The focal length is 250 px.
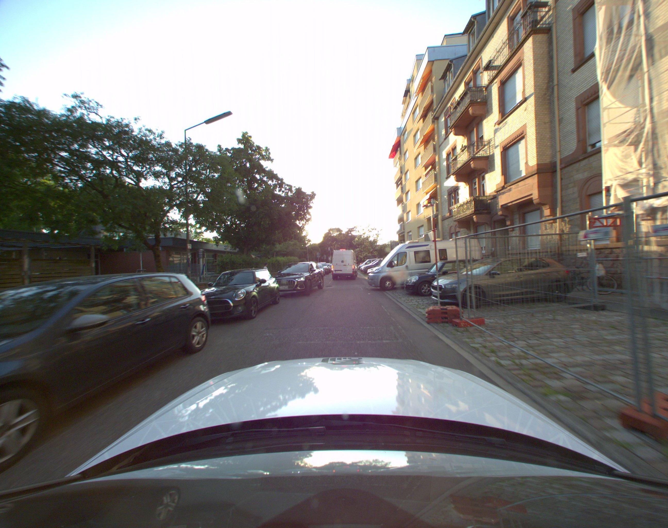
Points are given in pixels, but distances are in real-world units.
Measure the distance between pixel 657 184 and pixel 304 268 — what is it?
12.1 m

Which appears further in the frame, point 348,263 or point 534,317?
point 348,263

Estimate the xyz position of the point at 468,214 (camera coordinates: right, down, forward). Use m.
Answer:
(8.32, -3.03, 16.05)

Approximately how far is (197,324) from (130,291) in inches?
57.8

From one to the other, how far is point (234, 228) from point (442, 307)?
22770 millimetres

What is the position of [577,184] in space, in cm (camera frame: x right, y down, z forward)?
(914, -294, 957)

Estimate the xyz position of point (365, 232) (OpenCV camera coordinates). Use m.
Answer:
(7.97, -8.73, 74.01)

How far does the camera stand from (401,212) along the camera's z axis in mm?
37473

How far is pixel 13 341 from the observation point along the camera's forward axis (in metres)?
2.15

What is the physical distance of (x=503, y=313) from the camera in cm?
622

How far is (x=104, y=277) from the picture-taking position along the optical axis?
3248 mm

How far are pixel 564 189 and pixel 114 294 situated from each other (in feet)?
48.4

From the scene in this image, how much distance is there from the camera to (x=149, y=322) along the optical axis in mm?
3479

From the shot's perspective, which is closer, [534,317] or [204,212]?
[534,317]

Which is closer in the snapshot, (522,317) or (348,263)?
(522,317)

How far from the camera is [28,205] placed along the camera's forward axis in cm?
868

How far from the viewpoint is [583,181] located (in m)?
9.30

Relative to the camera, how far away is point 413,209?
1242 inches

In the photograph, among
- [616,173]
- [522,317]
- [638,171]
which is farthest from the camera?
[616,173]

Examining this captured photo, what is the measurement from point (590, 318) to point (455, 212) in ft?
45.1

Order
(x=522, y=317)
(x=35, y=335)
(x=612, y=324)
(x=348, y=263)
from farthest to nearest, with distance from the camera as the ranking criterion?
(x=348, y=263) → (x=522, y=317) → (x=612, y=324) → (x=35, y=335)

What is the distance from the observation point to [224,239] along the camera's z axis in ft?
72.8

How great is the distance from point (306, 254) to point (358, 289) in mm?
43114
